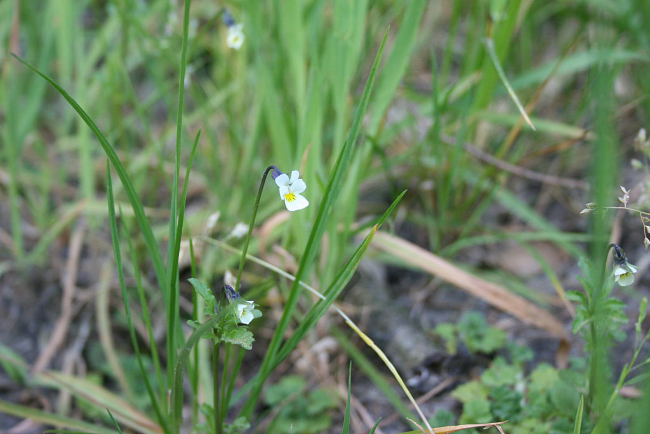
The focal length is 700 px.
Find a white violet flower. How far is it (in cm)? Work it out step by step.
Position in the image: (292, 190)
Opposite edges: (285, 173), (299, 209)
Apparent span = sqrt((299 - 285)^2 + (209 - 173)^2) = 39 px
Physical span: about 1.4 cm
Distance from the camera = focal length * physical span / apparent span = 700 * 1.4 / 39 = 25.1 cm
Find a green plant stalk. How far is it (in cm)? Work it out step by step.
Position in the image: (312, 238)
Opposite edges: (247, 415), (387, 32)
Apparent span = sqrt((387 - 247)^2 + (415 - 32)^2) = 408 px
Physical span: about 15.9 cm
Distance from the camera = focal length * physical span / apparent span = 700 * 15.9 / 408 = 27.3 cm
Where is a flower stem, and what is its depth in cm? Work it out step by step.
Position in the image: (592, 329)
Opposite edges: (591, 406), (609, 244)
Apparent span = sqrt((609 - 591)^2 + (406 - 244)^2) = 163 px
Physical span: about 5.8 cm
Distance from the camera = focal length * physical span / apparent span = 700 * 5.8 / 163 = 24.9 cm
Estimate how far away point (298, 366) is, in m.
0.360
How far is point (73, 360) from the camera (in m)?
0.375
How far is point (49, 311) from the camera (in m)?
0.400
